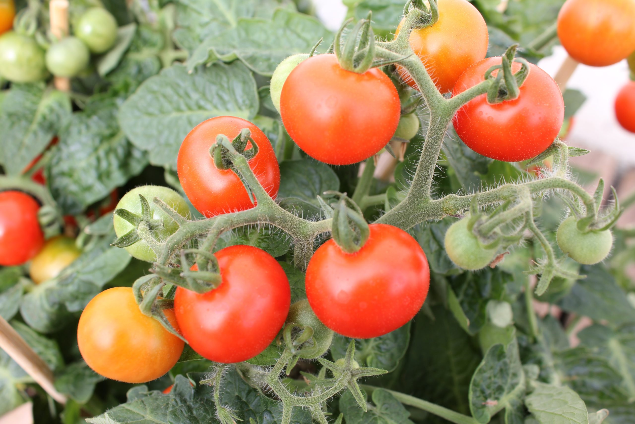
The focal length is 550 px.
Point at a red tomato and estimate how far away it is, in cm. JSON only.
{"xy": [369, 283], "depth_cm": 12.8}
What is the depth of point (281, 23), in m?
0.236
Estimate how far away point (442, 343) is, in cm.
24.4
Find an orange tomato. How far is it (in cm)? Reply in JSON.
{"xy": [126, 338], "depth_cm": 13.9}
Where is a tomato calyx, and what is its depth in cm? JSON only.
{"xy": [348, 224], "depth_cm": 12.8}
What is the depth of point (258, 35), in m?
0.234
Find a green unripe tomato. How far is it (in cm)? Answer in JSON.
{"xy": [155, 213], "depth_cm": 15.4}
